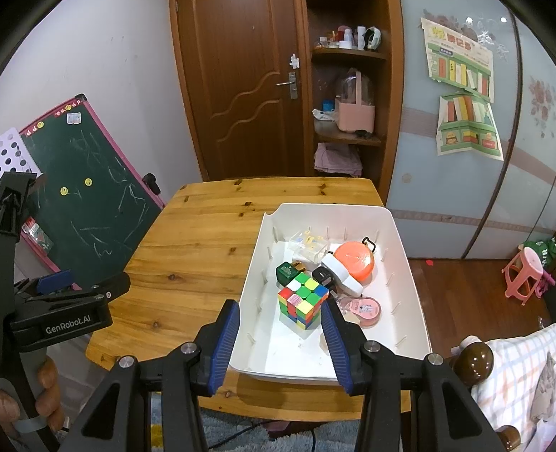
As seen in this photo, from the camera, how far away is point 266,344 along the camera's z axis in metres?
0.298

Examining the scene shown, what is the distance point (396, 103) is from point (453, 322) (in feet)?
3.683

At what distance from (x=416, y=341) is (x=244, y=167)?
1628mm

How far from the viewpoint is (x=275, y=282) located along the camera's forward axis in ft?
1.274

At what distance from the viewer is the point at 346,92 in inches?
33.46

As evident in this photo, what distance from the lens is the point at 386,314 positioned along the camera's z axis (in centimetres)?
31.1

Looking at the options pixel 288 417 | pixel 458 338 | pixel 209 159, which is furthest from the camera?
pixel 209 159

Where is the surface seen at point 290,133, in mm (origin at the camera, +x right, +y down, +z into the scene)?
(86, -653, 1448)

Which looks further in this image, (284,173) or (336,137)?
(284,173)

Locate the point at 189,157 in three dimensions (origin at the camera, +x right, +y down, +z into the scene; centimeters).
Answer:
(-66.2, -53.0, 152.1)

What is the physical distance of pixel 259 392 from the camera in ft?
0.789

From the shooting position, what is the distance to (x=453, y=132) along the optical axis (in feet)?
2.244

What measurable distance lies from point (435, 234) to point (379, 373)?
1.337 metres

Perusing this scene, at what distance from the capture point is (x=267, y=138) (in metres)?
1.495

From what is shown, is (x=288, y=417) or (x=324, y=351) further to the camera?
(x=324, y=351)

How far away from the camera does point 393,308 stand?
0.311 m

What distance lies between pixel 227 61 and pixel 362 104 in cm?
93.7

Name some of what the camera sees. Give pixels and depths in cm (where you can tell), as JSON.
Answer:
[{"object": "counter", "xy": [192, 253], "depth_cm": 47.2}, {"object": "cube", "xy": [303, 299], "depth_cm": 29.7}, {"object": "white bin", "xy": [403, 246]}]
